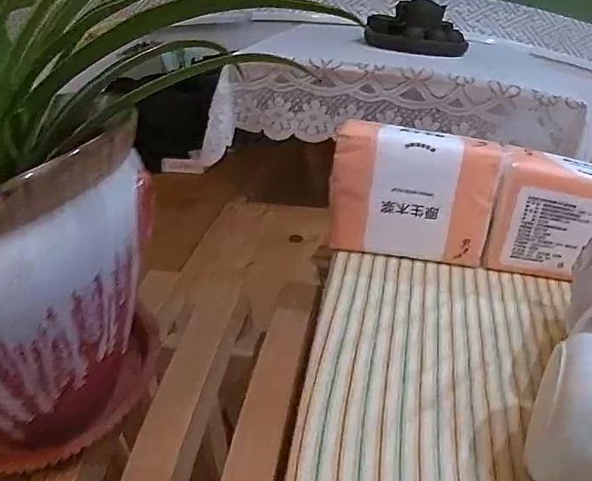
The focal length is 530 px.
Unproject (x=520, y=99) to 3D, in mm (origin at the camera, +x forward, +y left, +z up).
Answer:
(938, -404, 291)

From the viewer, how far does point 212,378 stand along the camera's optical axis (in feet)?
1.000

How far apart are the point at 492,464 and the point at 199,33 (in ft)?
5.660

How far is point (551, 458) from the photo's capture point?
0.176 meters

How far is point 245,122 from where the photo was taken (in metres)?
1.085

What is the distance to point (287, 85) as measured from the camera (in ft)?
3.381

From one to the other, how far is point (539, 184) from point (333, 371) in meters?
0.186

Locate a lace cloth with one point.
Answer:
(385,94)

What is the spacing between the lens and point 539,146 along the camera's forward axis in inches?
37.66

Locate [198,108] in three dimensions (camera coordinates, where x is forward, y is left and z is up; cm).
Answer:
(126.6, 24.7, 32.9)

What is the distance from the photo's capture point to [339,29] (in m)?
1.448

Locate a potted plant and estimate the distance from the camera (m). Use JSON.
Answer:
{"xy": [6, 314], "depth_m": 0.182}

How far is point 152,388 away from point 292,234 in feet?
2.481

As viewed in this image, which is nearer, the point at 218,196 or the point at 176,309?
the point at 176,309

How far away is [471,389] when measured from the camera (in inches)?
10.16

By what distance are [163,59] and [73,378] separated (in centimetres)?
151.9

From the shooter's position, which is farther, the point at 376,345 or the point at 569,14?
the point at 569,14

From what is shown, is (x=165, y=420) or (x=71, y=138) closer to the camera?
(x=71, y=138)

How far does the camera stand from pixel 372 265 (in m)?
0.365
